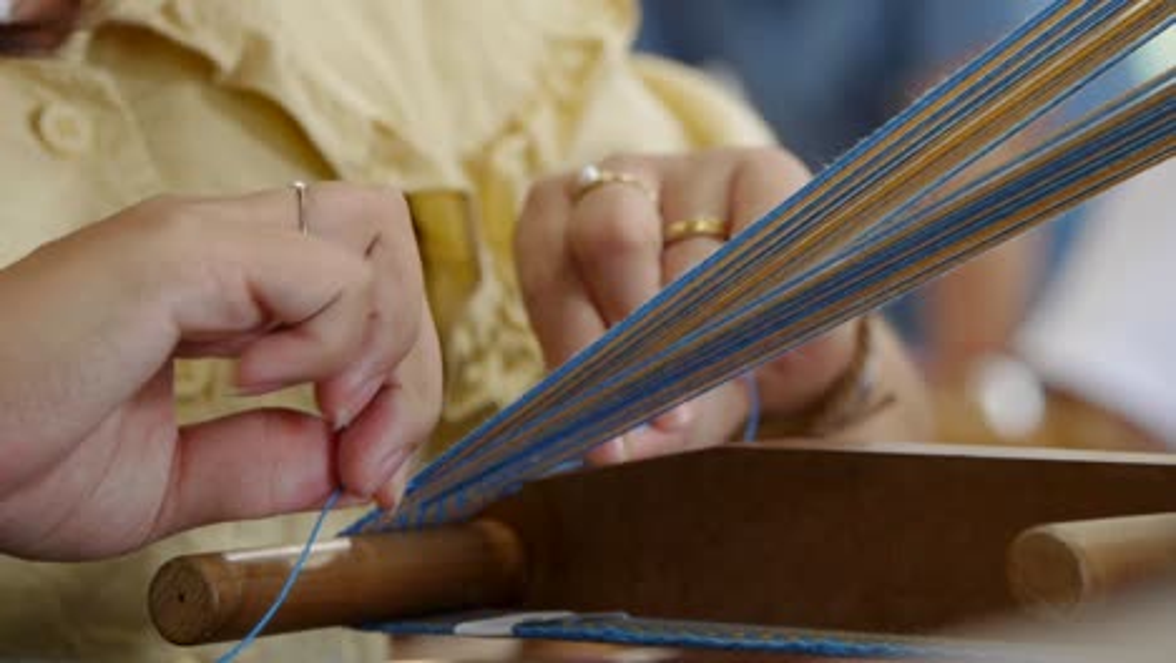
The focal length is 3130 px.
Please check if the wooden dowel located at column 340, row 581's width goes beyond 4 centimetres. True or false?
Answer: false
